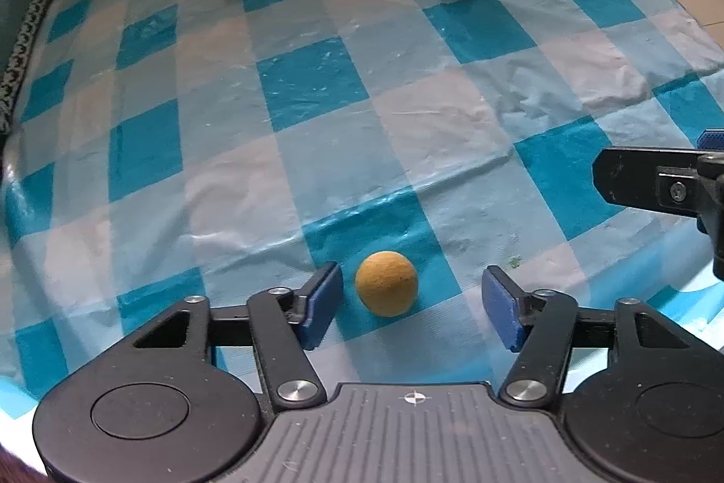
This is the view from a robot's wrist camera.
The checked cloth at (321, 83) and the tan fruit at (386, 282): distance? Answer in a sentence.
The checked cloth and the tan fruit sit about 0.123 metres from each other.
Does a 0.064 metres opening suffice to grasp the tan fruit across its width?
Yep
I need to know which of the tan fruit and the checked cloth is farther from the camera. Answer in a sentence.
Of the tan fruit and the checked cloth, the one farther from the camera is the checked cloth.
